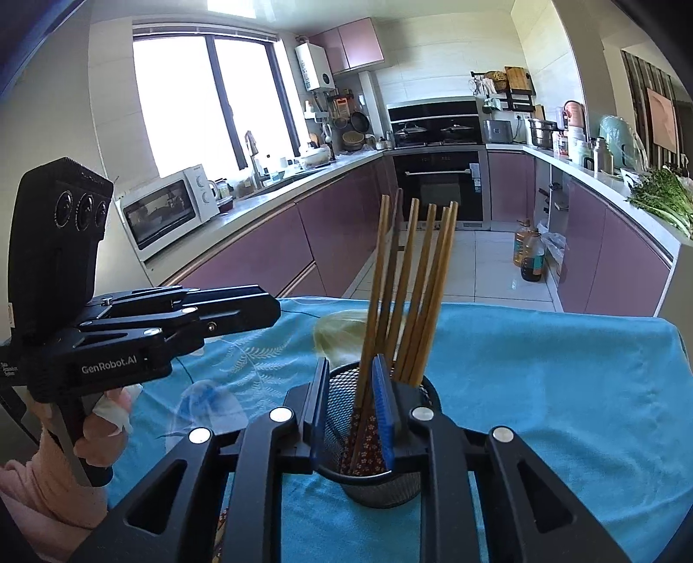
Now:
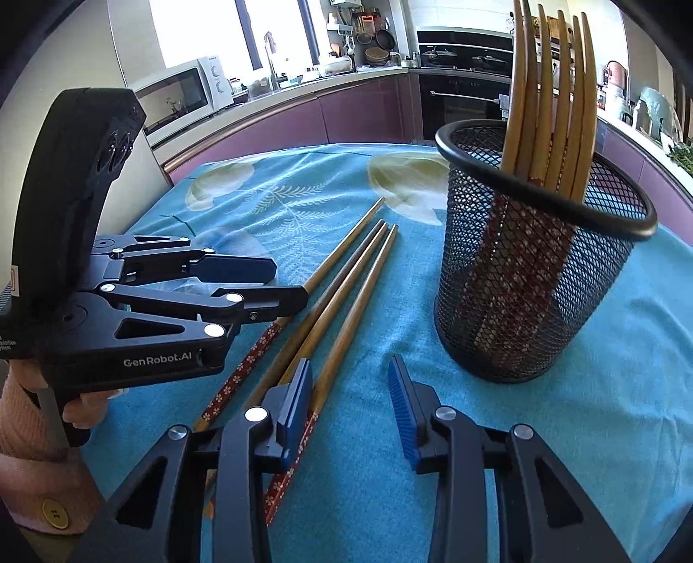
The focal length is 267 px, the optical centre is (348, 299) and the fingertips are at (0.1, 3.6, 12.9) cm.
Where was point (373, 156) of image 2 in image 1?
[318, 319]
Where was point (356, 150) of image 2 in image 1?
[308, 309]
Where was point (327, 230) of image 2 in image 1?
[280, 396]
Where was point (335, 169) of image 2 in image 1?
[290, 331]
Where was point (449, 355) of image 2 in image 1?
[342, 490]
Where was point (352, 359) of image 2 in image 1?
[289, 490]
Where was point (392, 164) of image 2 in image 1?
[330, 329]
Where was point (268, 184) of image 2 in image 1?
[243, 342]
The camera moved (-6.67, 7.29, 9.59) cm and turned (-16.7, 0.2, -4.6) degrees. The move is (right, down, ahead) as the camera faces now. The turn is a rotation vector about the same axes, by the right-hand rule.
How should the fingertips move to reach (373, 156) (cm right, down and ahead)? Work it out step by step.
In image 1: (318, 319)
Lens distortion: too large to triangulate
Depth by eye ~ 26.1 cm
Right of the camera ~ 2.7 cm
Down from the camera ~ -15.6 cm
From the fingertips = (right, down, depth) - fingertips = (2.7, -15.6, 26.1) - (0.1, 3.6, 12.9) = (2.6, -19.2, 13.2) cm
Between the fingers? no
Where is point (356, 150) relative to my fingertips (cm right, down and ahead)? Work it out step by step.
In image 1: (308, 309)
Lens distortion: too large to triangulate
Depth by eye ~ 27.8 cm
Right of the camera ~ 1.0 cm
Down from the camera ~ -17.5 cm
From the fingertips = (right, down, depth) - fingertips = (1.0, -17.5, 27.8) - (0.1, 3.6, 12.9) = (0.9, -21.1, 14.9) cm
Between the fingers? no
